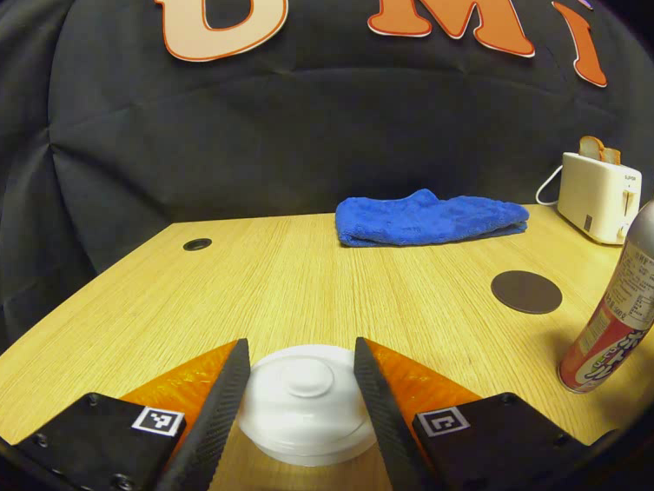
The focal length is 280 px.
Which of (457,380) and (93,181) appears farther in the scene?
(93,181)

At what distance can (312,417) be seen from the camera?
0.346ft

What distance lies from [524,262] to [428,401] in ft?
1.171

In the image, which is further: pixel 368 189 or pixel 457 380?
pixel 368 189

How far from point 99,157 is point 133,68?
0.250 metres

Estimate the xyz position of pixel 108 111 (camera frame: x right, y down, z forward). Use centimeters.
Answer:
(-47.7, -33.6, 40.2)

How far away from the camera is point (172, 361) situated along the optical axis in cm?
20.9

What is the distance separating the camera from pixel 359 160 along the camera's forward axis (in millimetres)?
515

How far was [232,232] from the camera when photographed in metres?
0.538

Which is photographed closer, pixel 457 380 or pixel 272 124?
pixel 457 380

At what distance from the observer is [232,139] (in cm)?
49.2

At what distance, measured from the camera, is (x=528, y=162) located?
0.479 m

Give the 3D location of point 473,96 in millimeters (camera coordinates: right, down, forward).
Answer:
(296, -318, 411)

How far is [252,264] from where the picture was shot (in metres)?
0.406

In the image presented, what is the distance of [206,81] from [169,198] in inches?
12.17

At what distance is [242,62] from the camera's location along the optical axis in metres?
0.395

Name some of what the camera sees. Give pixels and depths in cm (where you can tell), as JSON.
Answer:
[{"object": "white teacup lid", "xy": [304, 401], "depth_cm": 11.3}, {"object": "wooden table", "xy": [279, 288], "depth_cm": 33.8}, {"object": "dark round coaster", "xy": [526, 292], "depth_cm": 26.7}, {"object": "bottle", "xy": [626, 297]}, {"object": "blue towel", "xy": [431, 217], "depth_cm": 44.5}]

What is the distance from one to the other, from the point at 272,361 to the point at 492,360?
0.185 m
